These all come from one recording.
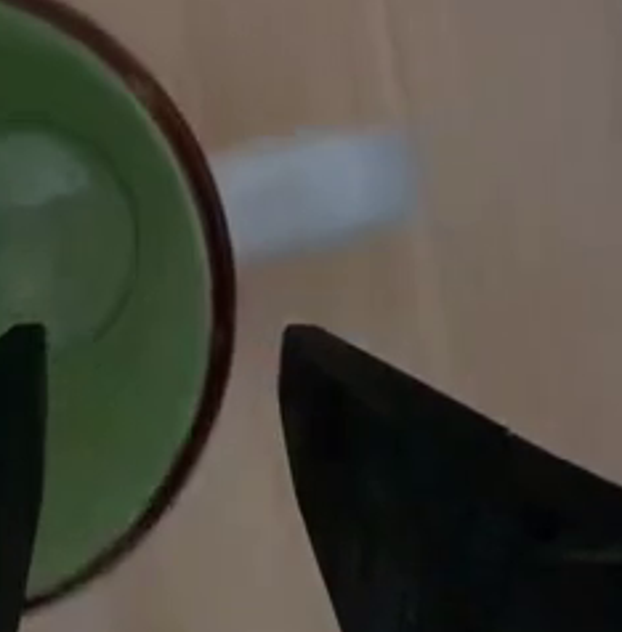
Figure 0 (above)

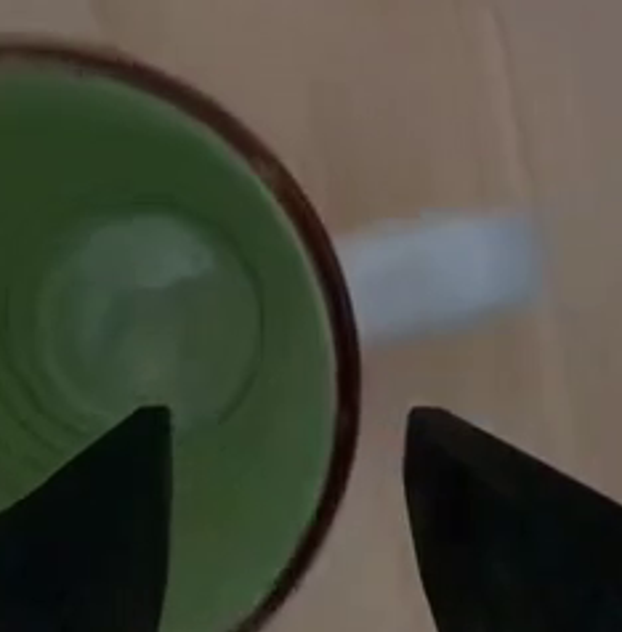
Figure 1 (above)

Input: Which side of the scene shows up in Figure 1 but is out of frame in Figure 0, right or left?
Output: left
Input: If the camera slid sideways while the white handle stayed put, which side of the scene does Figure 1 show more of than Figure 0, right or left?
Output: left
